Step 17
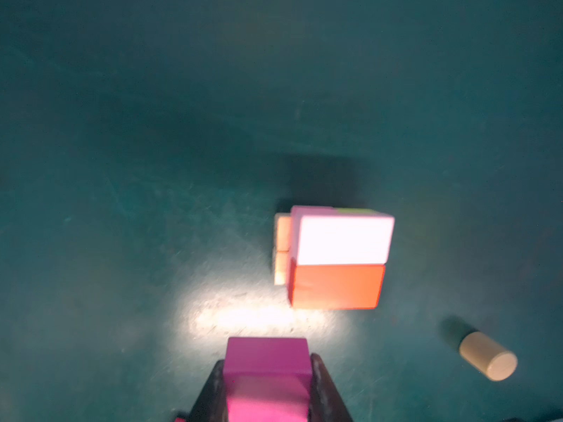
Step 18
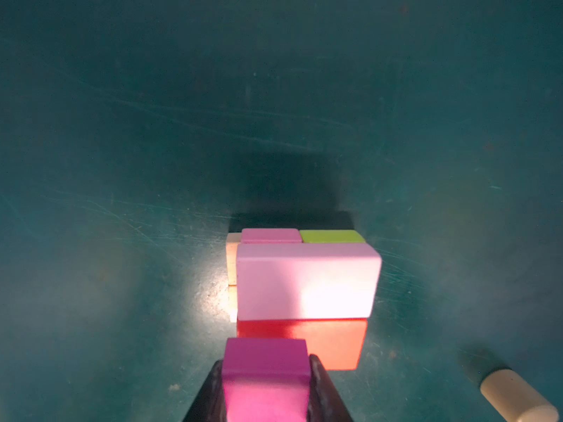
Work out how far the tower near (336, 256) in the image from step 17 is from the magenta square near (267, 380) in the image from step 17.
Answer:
87 millimeters
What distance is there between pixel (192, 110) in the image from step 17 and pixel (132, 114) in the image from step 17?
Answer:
39 millimeters
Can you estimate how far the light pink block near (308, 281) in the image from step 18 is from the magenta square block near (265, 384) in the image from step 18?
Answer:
39 millimeters
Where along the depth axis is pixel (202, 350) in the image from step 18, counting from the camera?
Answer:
159 millimeters
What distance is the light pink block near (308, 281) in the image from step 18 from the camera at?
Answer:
99 millimeters
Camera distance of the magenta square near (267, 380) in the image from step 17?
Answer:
76 millimeters
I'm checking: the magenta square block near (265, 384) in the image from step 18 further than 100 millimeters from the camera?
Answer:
no
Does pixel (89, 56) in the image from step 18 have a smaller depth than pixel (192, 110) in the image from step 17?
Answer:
yes
